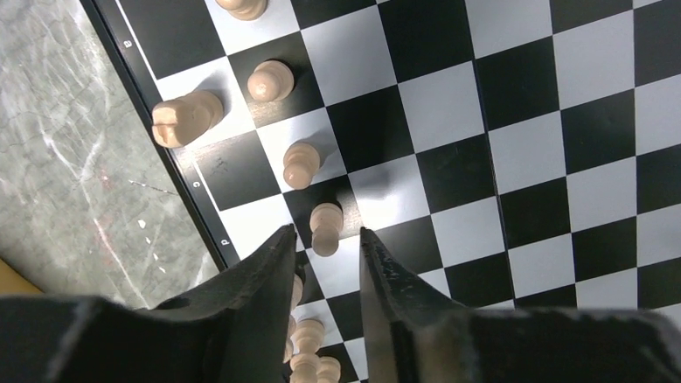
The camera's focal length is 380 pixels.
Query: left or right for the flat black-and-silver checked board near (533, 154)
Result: right
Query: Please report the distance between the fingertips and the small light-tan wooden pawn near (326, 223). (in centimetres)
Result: 1.6
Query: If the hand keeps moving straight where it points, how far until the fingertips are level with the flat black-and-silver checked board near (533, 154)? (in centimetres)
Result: 4.0
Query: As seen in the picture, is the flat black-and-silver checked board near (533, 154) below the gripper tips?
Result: no
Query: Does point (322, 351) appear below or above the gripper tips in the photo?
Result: below
